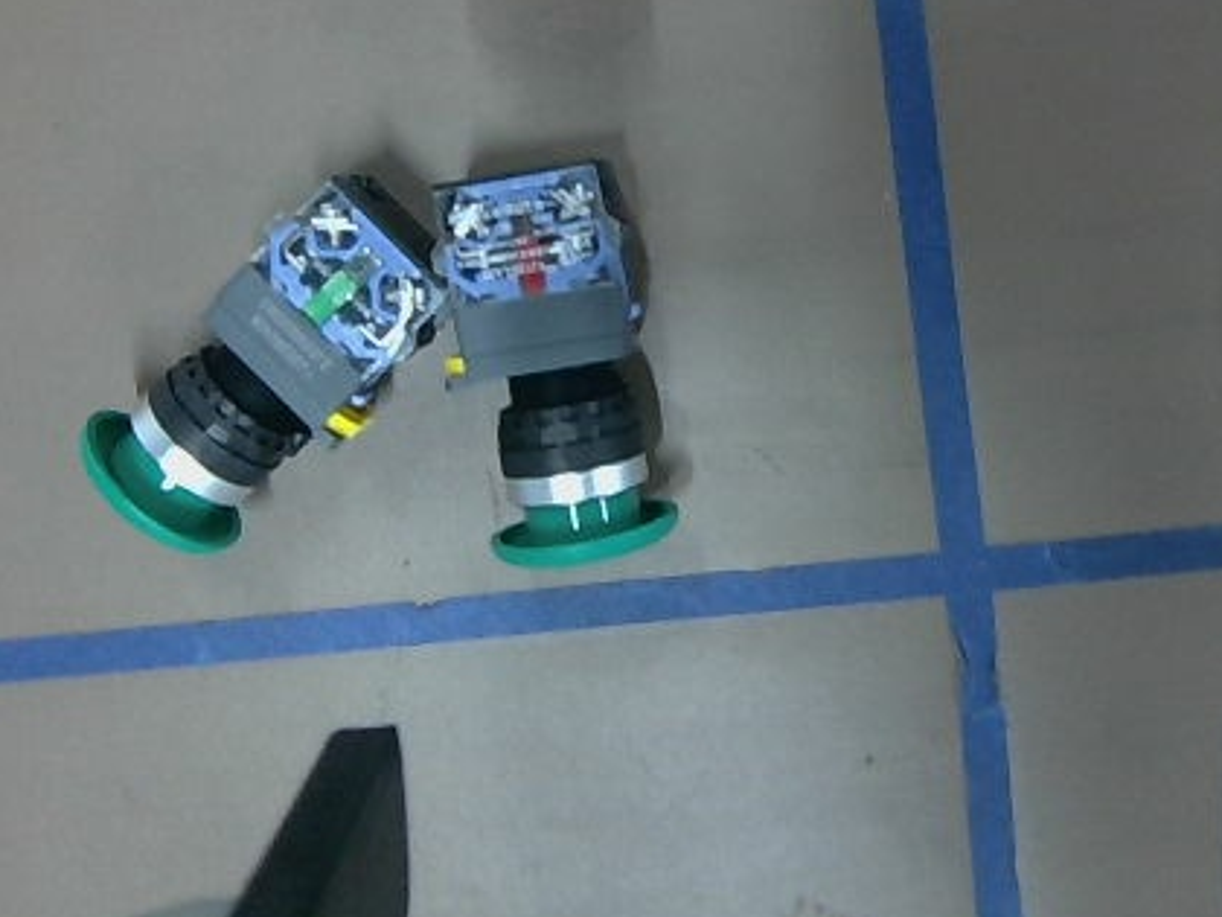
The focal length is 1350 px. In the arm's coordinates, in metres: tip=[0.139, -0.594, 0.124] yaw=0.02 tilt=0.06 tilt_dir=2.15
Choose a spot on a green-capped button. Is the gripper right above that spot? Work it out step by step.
Green-capped button: pixel (254, 368)
Going straight down, the gripper lands at: (782, 491)
Offset right in the picture ~ -0.102 m
Offset up in the picture ~ 0.033 m
Picture right, in the arm's axes = (cos(yaw), sin(yaw)) = (cos(0.02), sin(0.02)) = (1.000, 0.020)
Picture up, in the arm's axes = (-sin(yaw), cos(yaw)) = (-0.020, 1.000)
Move = offset right * picture right + offset up * picture up = -0.102 * (1.000, 0.020) + 0.033 * (-0.020, 1.000) = (-0.103, 0.031) m
New position = tip + move = (0.139, -0.594) + (-0.103, 0.031) = (0.036, -0.563) m
Distance to move = sqrt((-0.103)**2 + 0.031**2) = 0.108 m
Lined up (within 0.02 m)? 0.108 >= 0.02, so no
